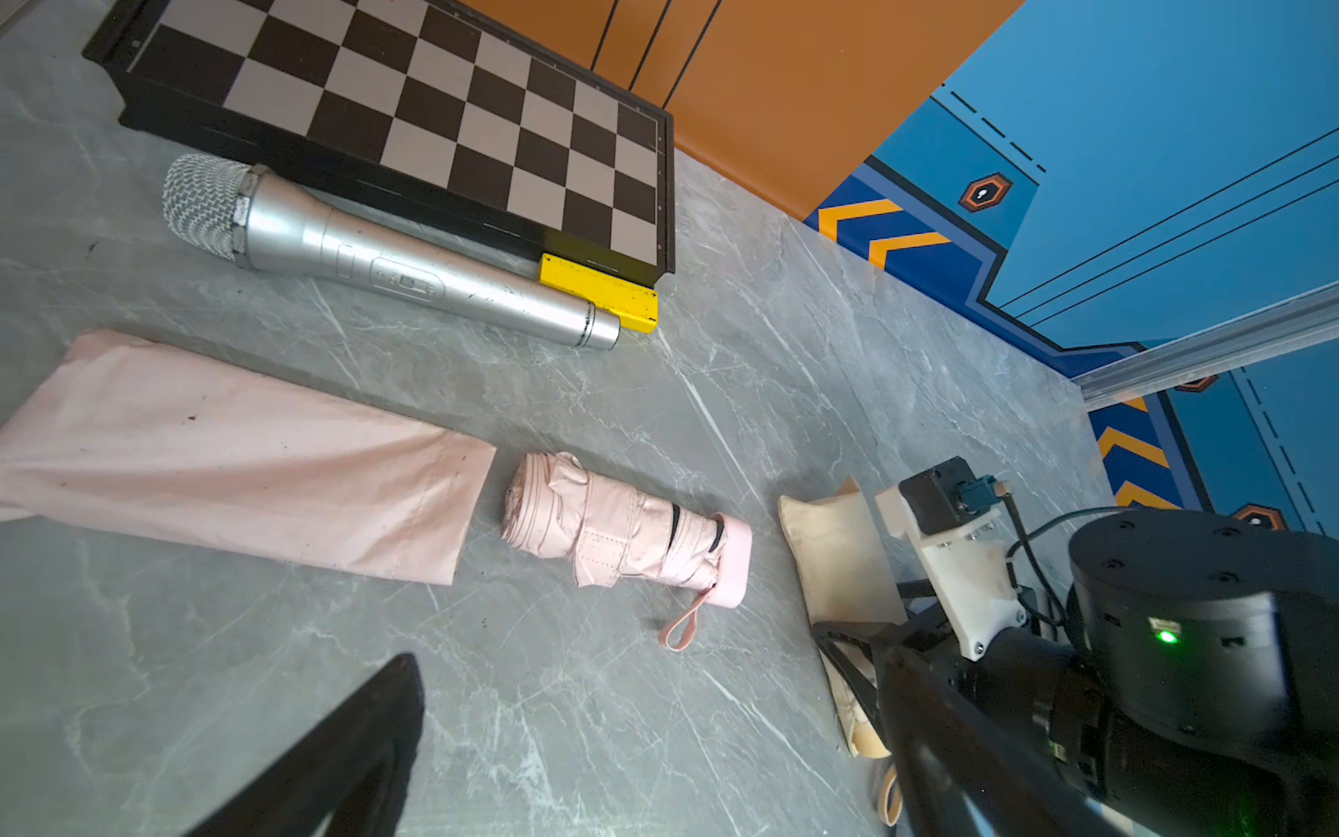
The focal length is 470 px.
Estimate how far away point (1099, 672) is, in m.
0.200
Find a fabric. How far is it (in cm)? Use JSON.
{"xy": [160, 443], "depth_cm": 19.8}
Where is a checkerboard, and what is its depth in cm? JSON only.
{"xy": [443, 100], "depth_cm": 30.3}
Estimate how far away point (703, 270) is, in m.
0.419
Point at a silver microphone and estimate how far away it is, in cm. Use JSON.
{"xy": [248, 216], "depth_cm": 22.3}
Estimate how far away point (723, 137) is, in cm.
47.5
